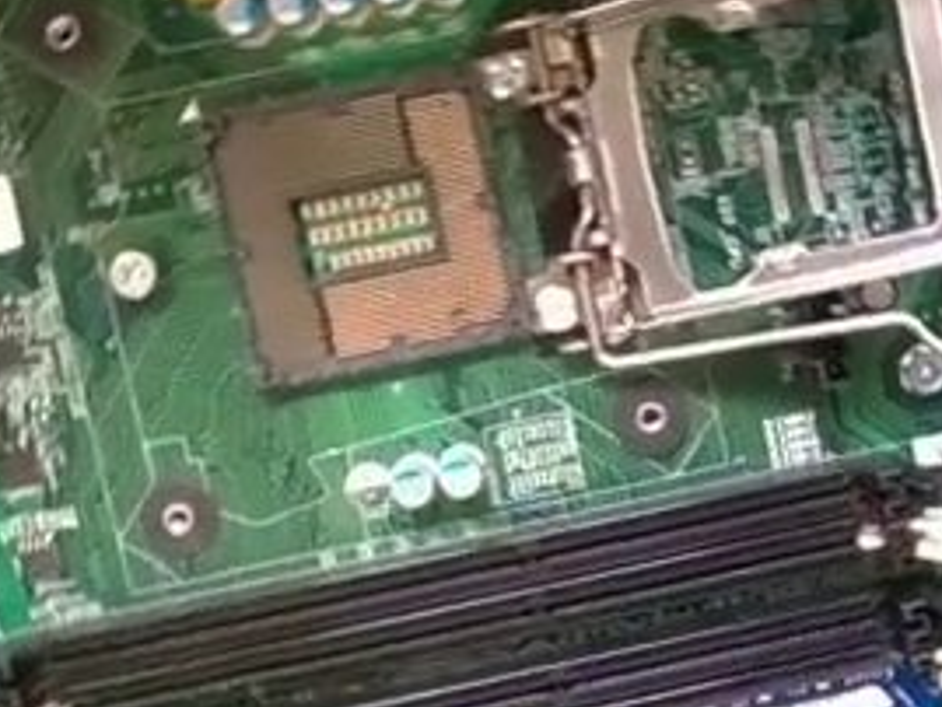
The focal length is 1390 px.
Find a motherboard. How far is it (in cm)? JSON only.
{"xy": [194, 334], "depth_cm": 21.3}
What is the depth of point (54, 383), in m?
0.212
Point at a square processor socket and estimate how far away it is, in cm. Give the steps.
Pixel: (372, 246)
Edges: (338, 103), (397, 366)
Apparent span = √((397 − 338)² + (366 − 103)²) = 270 px
Physical span ≈ 4.0 cm
Depth = focal length × physical span ÷ apparent span = 1390 × 4.0 ÷ 270 = 20.6 cm
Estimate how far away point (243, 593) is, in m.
0.215
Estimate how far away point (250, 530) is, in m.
0.216
